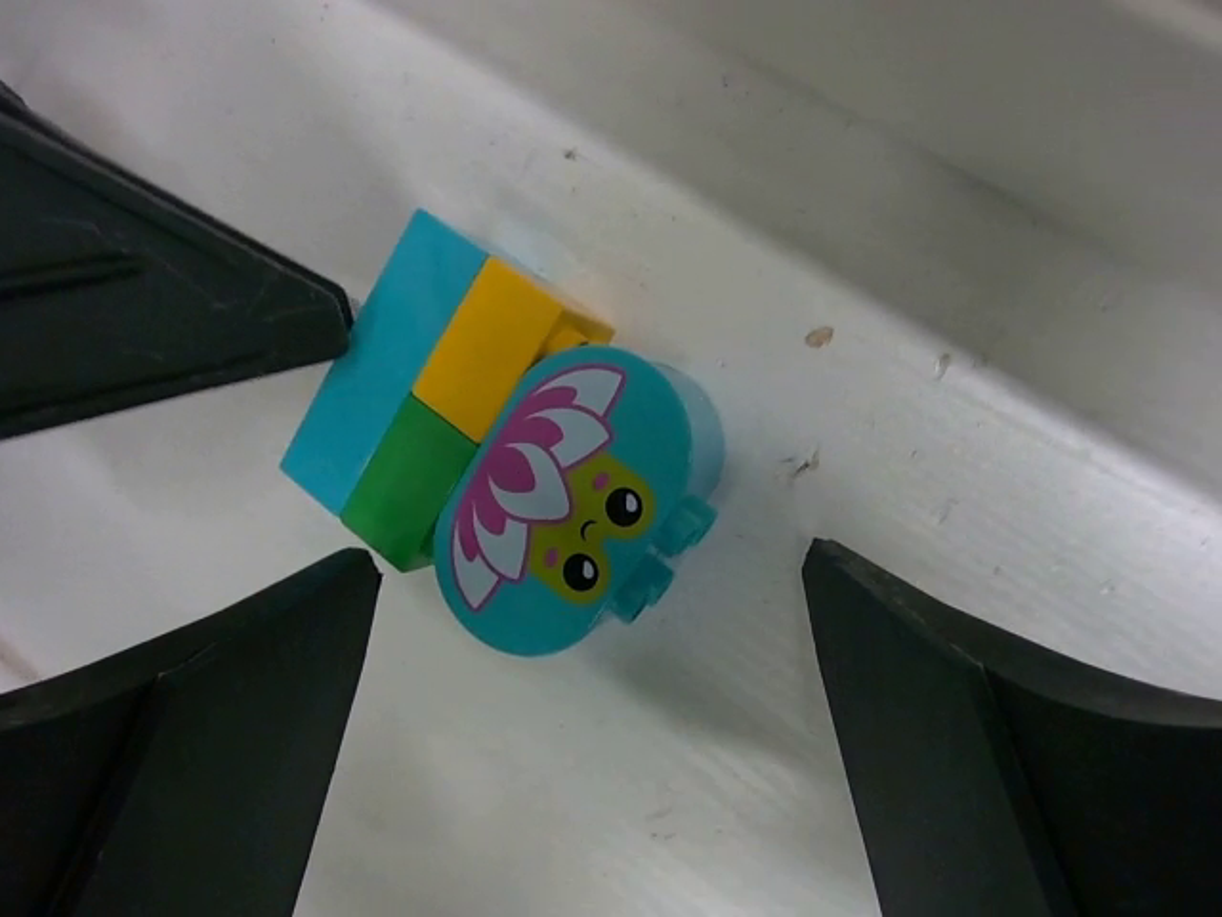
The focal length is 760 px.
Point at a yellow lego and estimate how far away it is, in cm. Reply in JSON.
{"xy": [510, 323], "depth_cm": 14.5}
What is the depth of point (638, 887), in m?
0.17
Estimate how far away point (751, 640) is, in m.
0.16
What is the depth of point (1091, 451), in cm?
14.1
